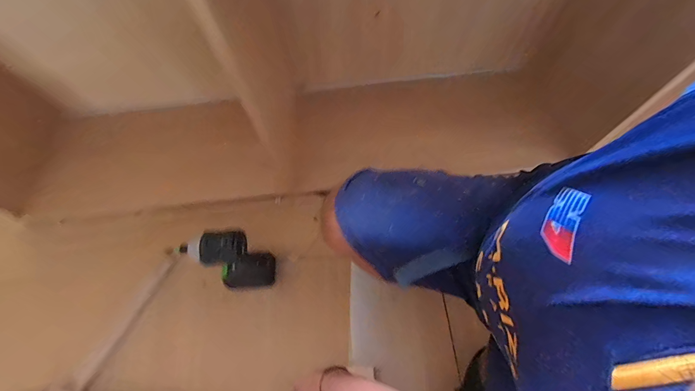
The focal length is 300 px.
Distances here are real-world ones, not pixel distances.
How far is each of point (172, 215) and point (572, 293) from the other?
91.1 centimetres

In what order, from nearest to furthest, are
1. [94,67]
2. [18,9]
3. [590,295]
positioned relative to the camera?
[590,295] → [18,9] → [94,67]

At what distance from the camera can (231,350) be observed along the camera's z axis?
680 millimetres

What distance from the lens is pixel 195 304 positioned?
730 millimetres

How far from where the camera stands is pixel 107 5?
0.717 meters

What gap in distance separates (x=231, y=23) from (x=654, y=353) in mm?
953

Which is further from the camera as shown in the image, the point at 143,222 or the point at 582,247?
the point at 143,222

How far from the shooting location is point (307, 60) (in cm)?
91.1

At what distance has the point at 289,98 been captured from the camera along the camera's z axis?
94.0cm

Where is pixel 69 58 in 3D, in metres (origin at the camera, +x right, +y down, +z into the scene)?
(-0.702, -0.346, 0.762)

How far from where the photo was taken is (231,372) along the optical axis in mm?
656

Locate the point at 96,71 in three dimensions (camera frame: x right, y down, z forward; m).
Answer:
(-0.664, -0.330, 0.800)

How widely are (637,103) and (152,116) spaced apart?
50.51 inches

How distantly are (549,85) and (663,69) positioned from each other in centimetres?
21.8

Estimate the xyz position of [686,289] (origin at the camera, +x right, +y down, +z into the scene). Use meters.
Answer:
(0.149, 0.041, 0.133)

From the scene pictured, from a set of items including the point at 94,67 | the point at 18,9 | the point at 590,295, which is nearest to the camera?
the point at 590,295

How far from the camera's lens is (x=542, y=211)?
0.735 ft

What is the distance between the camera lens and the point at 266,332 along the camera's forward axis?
27.68 inches

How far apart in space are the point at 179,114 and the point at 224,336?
0.650 metres

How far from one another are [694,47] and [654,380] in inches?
30.25

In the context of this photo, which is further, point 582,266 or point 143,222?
point 143,222

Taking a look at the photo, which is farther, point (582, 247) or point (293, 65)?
point (293, 65)

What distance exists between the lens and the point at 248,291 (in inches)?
29.26
